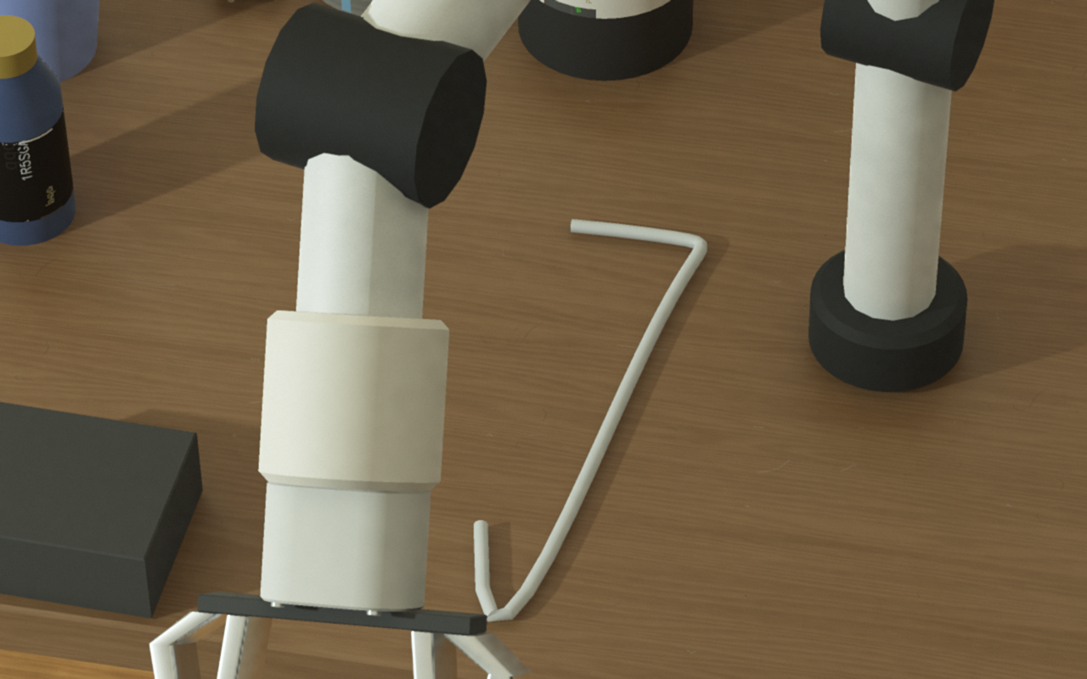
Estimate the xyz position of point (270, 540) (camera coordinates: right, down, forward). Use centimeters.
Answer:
(-9.0, 6.6, 130.8)

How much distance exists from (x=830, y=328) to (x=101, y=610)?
0.352 meters

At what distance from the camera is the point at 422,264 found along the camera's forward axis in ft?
4.303

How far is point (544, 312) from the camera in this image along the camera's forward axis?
72.47 inches

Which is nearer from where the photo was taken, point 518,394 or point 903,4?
point 903,4

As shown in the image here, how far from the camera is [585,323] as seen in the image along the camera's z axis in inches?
72.25

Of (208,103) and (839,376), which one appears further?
(208,103)

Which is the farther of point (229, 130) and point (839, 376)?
point (229, 130)

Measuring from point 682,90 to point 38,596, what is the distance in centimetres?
44.2

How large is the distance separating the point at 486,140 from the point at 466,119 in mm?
612

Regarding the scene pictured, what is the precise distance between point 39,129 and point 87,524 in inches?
8.97

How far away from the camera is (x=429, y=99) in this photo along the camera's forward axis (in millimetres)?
1281

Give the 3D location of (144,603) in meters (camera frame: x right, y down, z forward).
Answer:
(-0.171, 0.114, 1.700)

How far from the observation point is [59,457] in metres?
1.724

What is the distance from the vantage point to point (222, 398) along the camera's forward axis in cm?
180.3

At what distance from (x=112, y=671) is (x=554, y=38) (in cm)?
110.9

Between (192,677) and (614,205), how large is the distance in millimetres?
605

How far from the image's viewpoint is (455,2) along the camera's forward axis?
1309mm

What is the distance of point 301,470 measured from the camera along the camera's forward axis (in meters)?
1.290

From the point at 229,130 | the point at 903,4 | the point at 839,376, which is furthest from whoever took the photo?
the point at 229,130

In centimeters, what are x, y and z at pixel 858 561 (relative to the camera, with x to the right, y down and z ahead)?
(13.7, 9.7, 172.6)

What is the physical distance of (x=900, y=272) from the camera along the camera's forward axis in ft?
5.788

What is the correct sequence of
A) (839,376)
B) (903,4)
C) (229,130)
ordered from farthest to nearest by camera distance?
(229,130)
(839,376)
(903,4)
